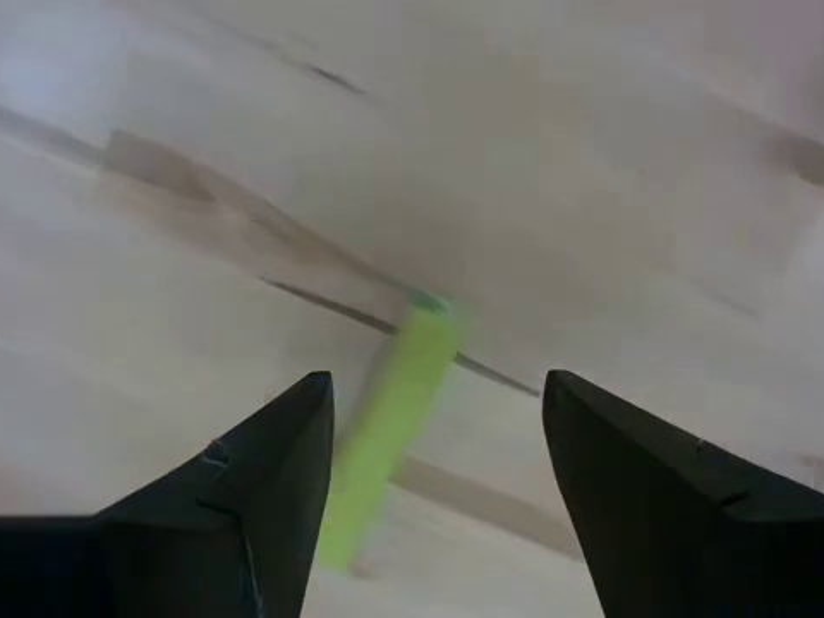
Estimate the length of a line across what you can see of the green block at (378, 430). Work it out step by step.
Actual size ≈ 1.6 cm
Edges: (355, 419), (407, 443)
Apparent size = √((407 - 355)² + (443 - 419)²) = 57 px
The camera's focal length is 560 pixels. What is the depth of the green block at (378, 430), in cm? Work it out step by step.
Distance from the camera = focal length × actual size / apparent size = 560 × 1.6 / 57 = 15.7 cm
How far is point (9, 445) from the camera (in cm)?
17.9
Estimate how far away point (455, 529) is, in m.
0.171
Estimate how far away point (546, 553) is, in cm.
17.1
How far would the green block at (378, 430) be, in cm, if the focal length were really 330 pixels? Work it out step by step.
Distance from the camera = focal length × actual size / apparent size = 330 × 1.6 / 57 = 9.3 cm
